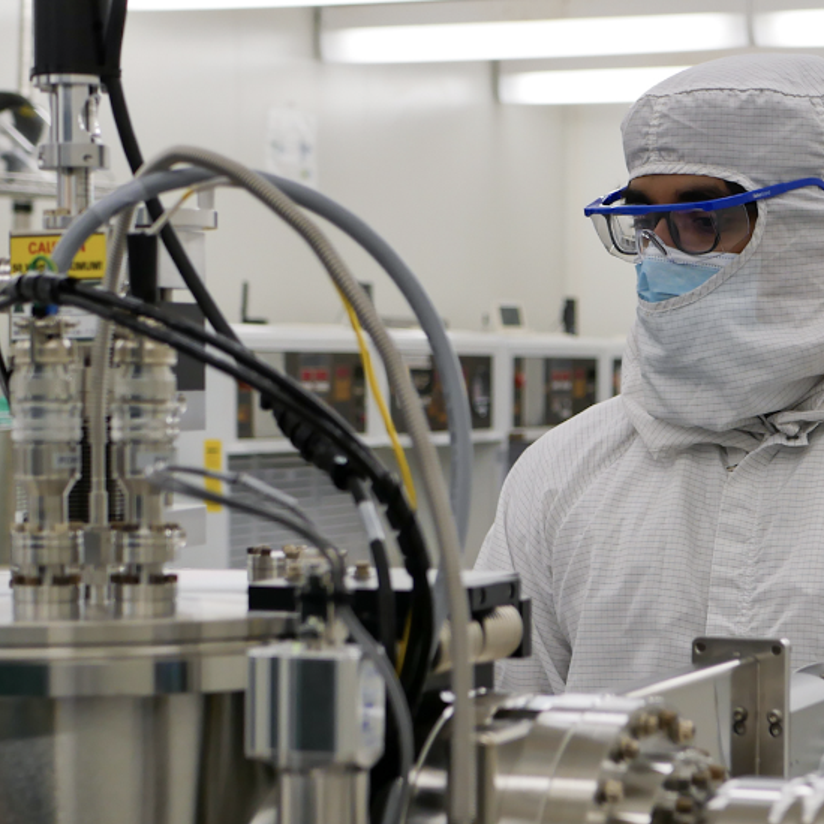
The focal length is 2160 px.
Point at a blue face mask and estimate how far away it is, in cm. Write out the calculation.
Pixel: (676, 273)
Edges: (637, 283), (737, 256)
Span in pixels = √((737 - 637)² + (283 - 256)²) = 104 px
Physical span ≈ 8.3 cm
Distance = focal length · physical span / span in pixels = 2160 · 8.3 / 104 = 172.4 cm
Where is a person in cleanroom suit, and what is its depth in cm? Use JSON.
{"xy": [821, 469], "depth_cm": 169.8}
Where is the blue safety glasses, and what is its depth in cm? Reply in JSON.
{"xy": [685, 219], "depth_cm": 171.3}
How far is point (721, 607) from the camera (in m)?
1.673
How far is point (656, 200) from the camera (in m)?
1.725
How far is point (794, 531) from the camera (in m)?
1.681
